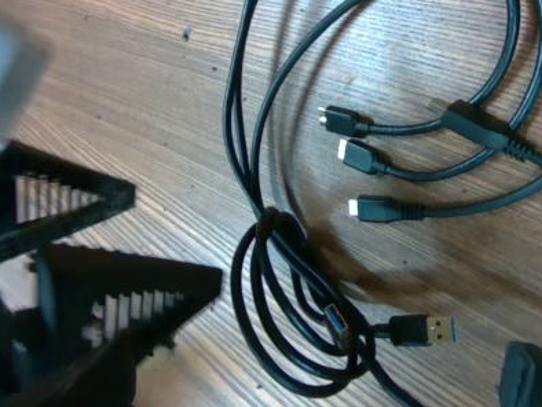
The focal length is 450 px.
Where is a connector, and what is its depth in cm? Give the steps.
Location: (373, 208)
Opposite edges: (348, 209), (424, 209)
Apparent size = 424 - 348 = 76 px
Physical size ~ 4.5 cm
Distance = focal length * physical size / apparent size = 450 * 4.5 / 76 = 26.6 cm
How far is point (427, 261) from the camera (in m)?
0.25
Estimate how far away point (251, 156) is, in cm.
30.2
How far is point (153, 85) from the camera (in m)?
0.37
